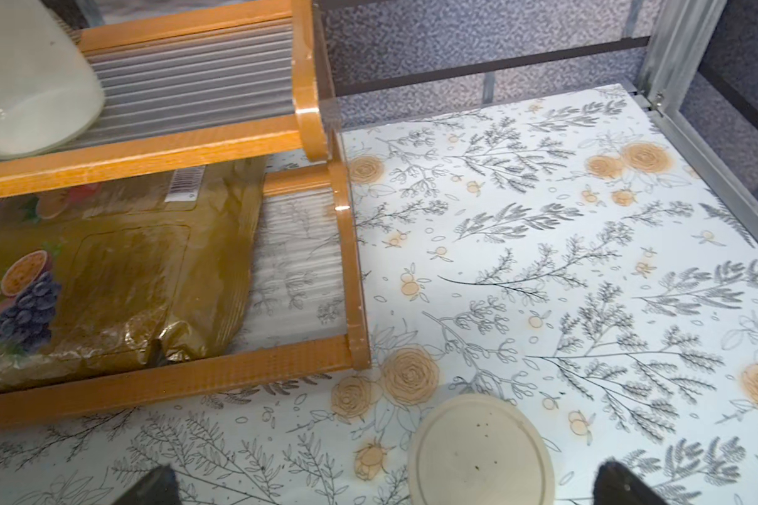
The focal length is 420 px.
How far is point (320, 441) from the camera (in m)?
0.265
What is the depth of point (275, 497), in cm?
24.9
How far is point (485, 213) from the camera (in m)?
0.369
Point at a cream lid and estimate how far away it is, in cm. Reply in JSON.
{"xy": [482, 481], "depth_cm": 23.0}
